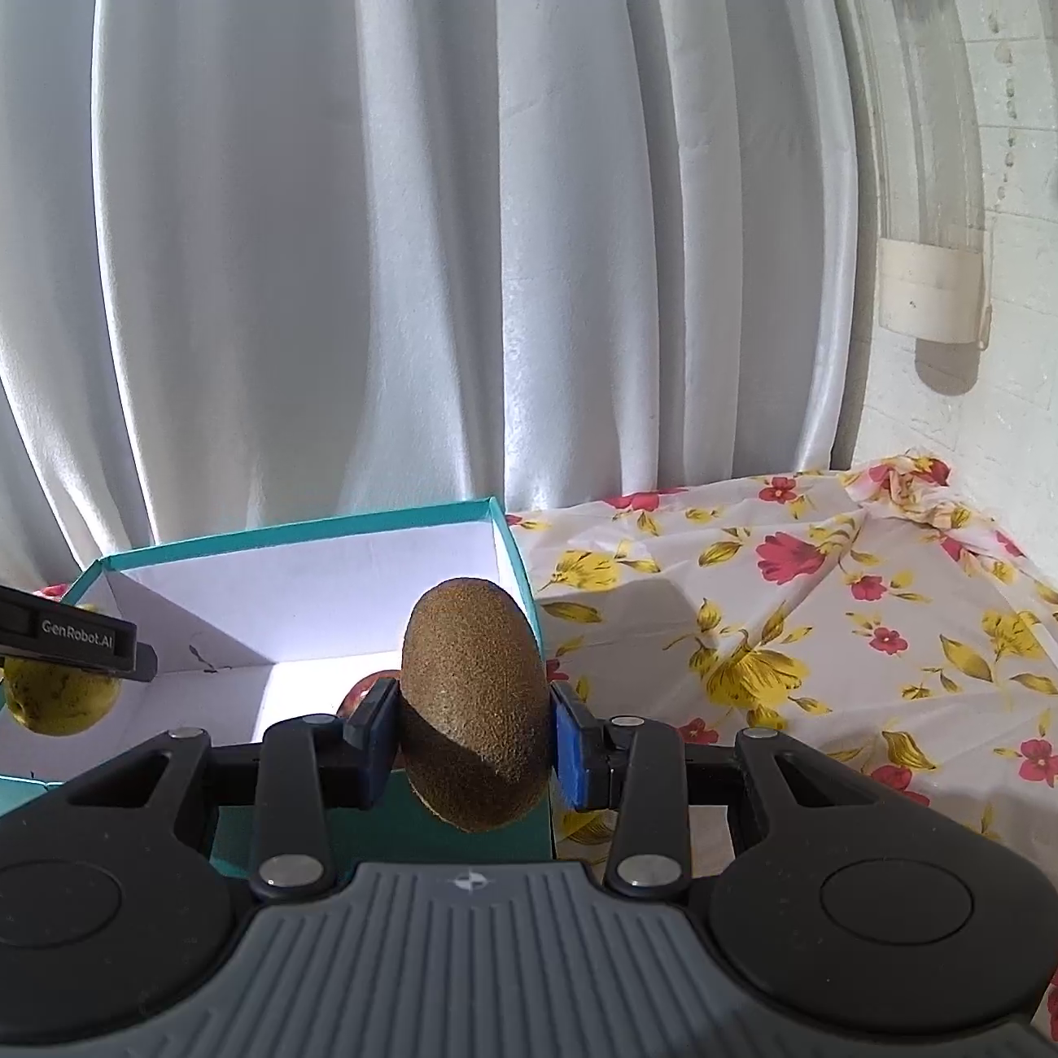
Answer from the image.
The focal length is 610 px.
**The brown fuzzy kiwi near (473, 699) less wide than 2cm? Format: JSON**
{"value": false}

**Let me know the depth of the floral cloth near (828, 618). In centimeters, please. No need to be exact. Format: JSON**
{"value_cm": 39}

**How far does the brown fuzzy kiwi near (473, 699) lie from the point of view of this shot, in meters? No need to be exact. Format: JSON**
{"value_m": 0.12}

